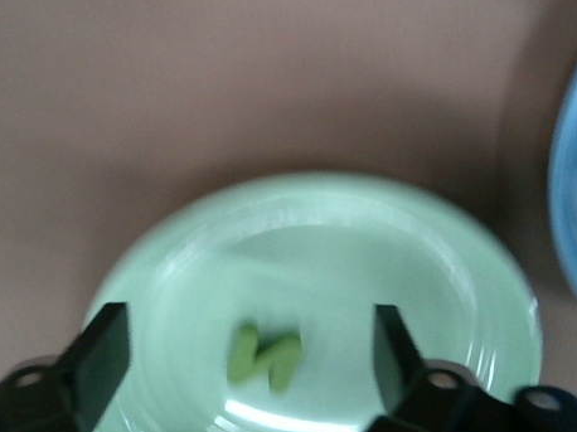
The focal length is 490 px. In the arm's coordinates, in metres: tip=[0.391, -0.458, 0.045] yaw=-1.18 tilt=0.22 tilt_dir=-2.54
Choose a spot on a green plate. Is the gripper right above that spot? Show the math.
Green plate: at (297, 252)
Where the gripper would land: (251, 265)
Error right in the image ≈ 0.020 m
Error up in the image ≈ 0.006 m
Image right, in the arm's axes = (cos(yaw), sin(yaw)) = (cos(-1.18), sin(-1.18)) = (0.381, -0.925)
Image up, in the arm's axes = (-sin(yaw), cos(yaw)) = (0.925, 0.381)
Move = error right × image right + error up × image up = 0.020 × (0.381, -0.925) + 0.006 × (0.925, 0.381) = (0.013, -0.016) m
New position = tip + move = (0.391, -0.458) + (0.013, -0.016) = (0.404, -0.474) m
Length of the move = √(0.013² + (-0.016)²) = 0.021 m
Lined up (within 0.02 m)? 0.021 ≥ 0.02, so no
